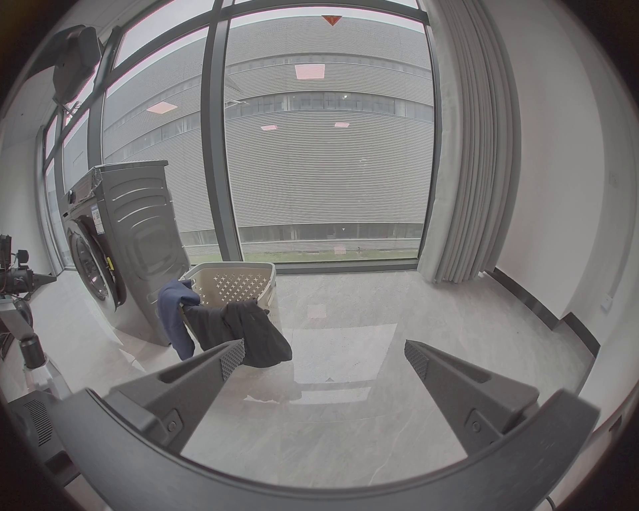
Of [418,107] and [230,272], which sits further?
[418,107]

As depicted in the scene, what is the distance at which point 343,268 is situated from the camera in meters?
1.252

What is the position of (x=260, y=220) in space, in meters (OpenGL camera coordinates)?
(-0.414, 0.245, -1.163)

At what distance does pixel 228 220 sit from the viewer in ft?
3.516

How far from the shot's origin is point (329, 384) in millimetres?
543

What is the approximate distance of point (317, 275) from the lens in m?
1.236

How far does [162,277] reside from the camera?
635 mm

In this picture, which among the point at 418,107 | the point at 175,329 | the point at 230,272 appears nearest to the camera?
the point at 175,329

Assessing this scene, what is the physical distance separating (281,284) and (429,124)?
1.520 metres

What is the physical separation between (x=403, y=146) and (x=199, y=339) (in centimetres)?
148.9

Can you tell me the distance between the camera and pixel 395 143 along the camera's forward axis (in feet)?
3.173

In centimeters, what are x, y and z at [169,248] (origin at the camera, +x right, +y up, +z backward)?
(-74.0, 3.3, -68.7)

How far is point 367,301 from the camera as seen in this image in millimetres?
967

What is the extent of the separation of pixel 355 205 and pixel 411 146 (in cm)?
57.4

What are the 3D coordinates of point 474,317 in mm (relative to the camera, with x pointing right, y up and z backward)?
(883, -354, -753)

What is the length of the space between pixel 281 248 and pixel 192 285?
71.1 centimetres

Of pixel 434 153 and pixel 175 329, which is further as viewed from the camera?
pixel 434 153

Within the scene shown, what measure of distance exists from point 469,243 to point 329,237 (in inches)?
37.96

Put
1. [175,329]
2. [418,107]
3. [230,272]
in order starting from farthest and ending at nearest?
[418,107] → [230,272] → [175,329]

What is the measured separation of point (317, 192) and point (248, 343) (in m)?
0.950

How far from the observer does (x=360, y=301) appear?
963 millimetres

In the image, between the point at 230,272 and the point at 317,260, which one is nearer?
the point at 230,272

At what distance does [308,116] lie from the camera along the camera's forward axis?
34.95 inches
